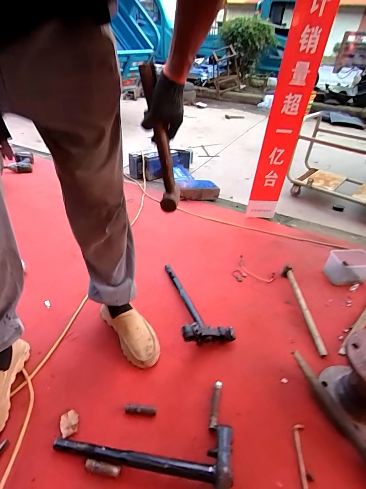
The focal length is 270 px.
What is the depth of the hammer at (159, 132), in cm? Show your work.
Opposite edges: (148, 62), (172, 212)
True size across the view ≈ 36.6 cm
Apparent size = √((172 − 148)² + (212 − 62)²) = 152 px
Distance from the camera = focal length × true size ÷ apparent size = 270 × 36.6 ÷ 152 = 65.0 cm
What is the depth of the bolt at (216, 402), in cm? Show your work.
Opposite edges: (218, 380), (212, 429)
True size across the view ≈ 12.9 cm
Apparent size = √((218 − 212)² + (429 − 380)²) = 49 px
Distance from the camera = focal length × true size ÷ apparent size = 270 × 12.9 ÷ 49 = 71.1 cm
